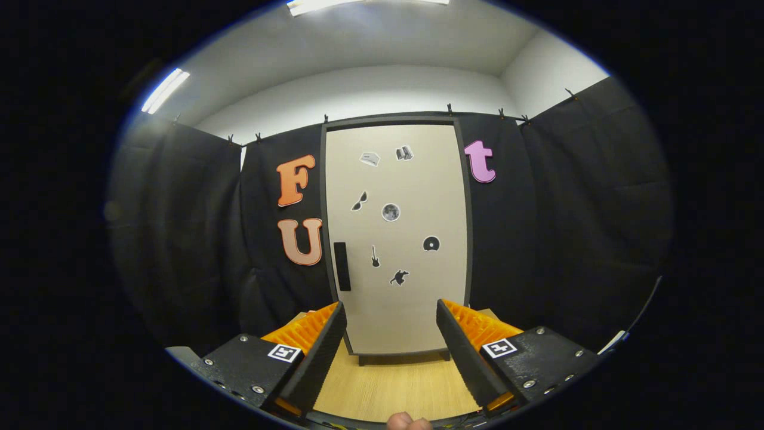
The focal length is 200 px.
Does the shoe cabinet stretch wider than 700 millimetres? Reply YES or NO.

NO

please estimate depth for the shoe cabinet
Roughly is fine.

455 millimetres

